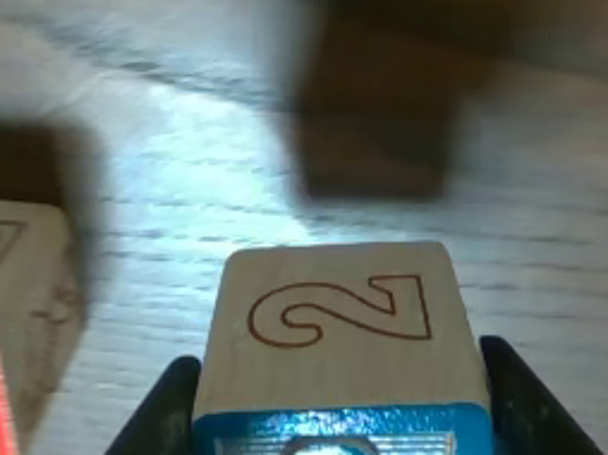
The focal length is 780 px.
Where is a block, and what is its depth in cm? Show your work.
Location: (341, 398)
Edge pixels: (195, 404), (487, 404)
Span in pixels = 487 - 195 = 292 px
Actual span ≈ 3.0 cm
Depth = focal length * actual span / span in pixels = 780 * 3.0 / 292 = 8.0 cm
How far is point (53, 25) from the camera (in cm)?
11.5
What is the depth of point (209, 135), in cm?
12.2
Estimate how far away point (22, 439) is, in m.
0.115
